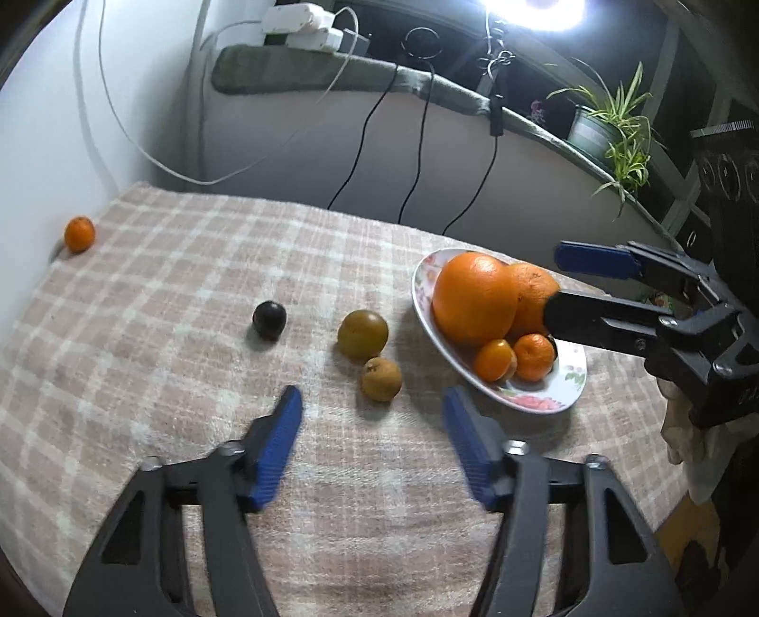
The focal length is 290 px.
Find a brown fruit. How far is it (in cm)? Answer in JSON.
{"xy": [380, 380], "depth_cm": 16.9}
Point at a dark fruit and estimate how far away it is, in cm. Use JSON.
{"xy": [270, 318], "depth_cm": 18.2}
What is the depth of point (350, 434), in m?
0.158
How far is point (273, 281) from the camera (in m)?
0.225
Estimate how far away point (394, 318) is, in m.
0.233
